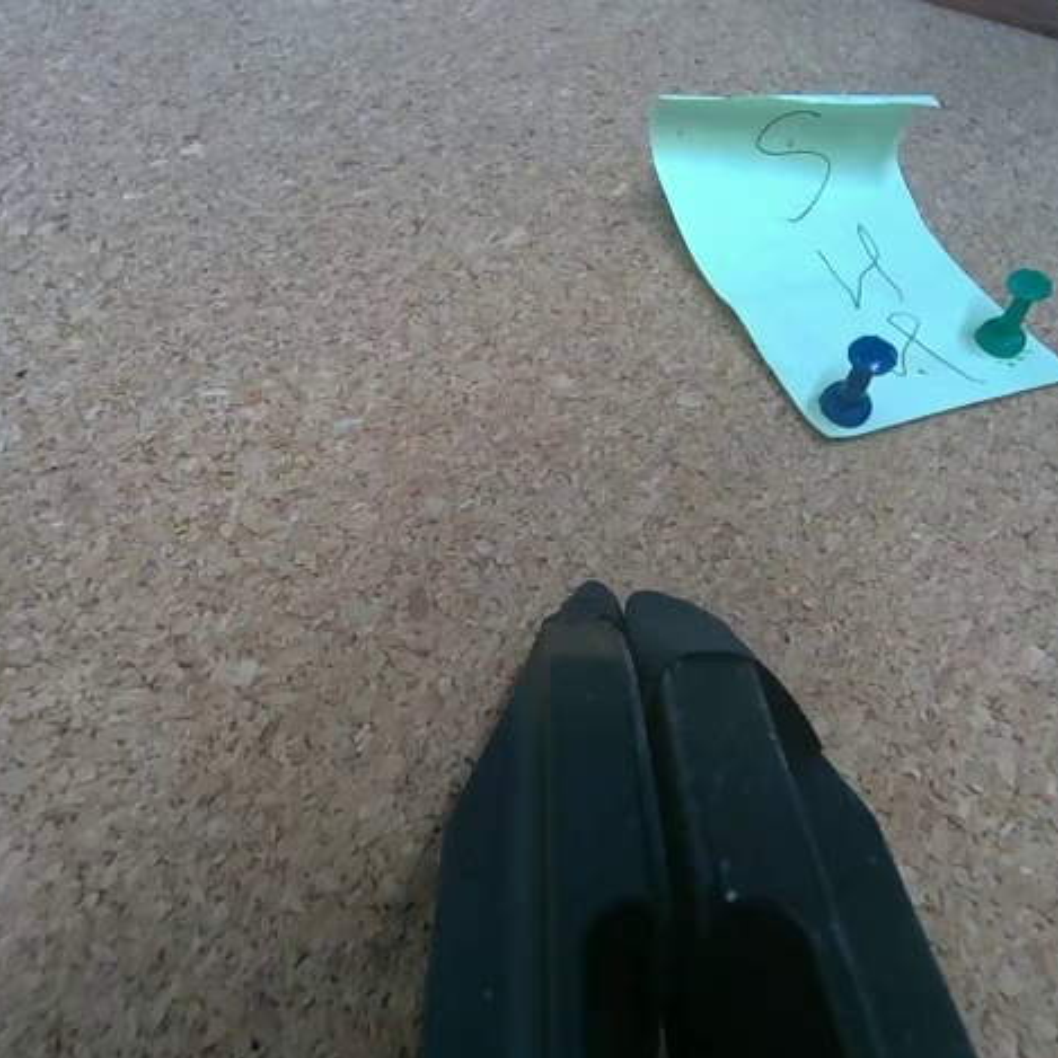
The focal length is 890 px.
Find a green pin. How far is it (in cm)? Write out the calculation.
Location: (1011, 314)
Edge pixels: (990, 354), (1041, 272)
Size in pixels = sqrt((1041 - 990)^2 + (354 - 272)^2) = 97 px
Actual size ≈ 1.4 cm
Depth = focal length * actual size / size in pixels = 890 * 1.4 / 97 = 12.8 cm
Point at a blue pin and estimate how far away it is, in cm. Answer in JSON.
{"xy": [865, 380], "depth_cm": 12.8}
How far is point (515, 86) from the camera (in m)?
0.183
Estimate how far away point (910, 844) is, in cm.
9.5
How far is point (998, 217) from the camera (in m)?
0.172
